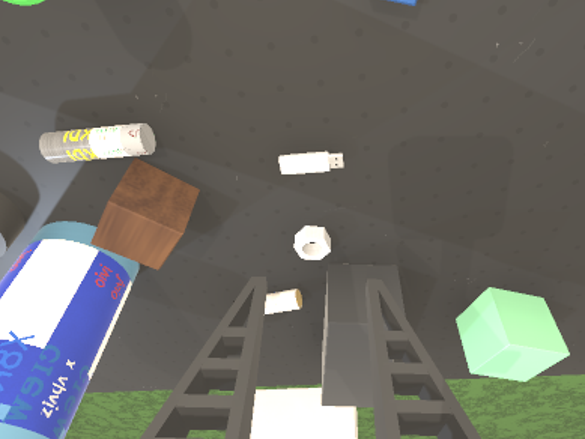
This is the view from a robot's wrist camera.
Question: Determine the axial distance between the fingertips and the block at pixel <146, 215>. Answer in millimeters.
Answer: I'd say 54 millimeters.

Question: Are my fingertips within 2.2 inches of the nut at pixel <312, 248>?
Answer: no

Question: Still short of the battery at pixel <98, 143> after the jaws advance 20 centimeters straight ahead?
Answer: no

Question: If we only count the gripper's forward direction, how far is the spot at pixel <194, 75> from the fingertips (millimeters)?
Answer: Something like 87 millimeters.

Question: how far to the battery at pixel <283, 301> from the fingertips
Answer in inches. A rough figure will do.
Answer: 6 inches from the fingertips.

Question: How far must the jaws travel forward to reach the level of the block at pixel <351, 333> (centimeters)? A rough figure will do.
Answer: About 4 centimeters, forward only.

